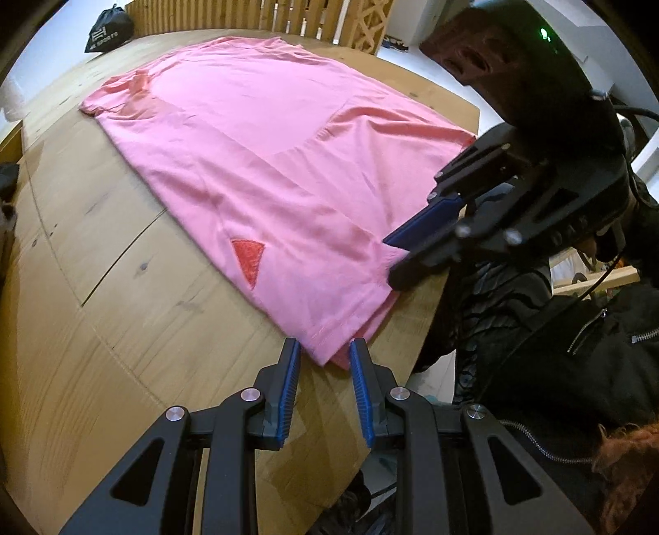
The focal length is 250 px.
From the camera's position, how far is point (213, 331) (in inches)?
4.88

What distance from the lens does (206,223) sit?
0.152 m

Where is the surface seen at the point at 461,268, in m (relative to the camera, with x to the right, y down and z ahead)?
(0.181, -0.011, 0.305)

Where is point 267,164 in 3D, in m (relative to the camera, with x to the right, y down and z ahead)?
(-0.046, -0.087, 0.178)

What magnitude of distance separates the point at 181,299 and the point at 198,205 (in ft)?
0.231

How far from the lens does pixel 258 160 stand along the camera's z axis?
0.585ft

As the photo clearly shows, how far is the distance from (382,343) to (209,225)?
13.4 cm

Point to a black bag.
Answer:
(109, 35)

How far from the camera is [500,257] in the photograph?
83 mm

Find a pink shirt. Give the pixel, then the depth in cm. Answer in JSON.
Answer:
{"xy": [263, 164], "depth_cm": 17.7}

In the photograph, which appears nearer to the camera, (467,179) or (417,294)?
(467,179)

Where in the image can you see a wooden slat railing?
[246,16]

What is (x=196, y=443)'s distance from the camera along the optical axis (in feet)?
0.199

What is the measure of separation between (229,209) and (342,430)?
155 mm

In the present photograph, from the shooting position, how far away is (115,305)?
0.112m

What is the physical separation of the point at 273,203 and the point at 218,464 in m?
0.154

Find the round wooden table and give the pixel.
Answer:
[107,296]

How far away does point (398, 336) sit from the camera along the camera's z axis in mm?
148

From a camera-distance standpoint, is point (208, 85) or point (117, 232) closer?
point (117, 232)

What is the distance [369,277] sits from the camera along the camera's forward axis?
153mm
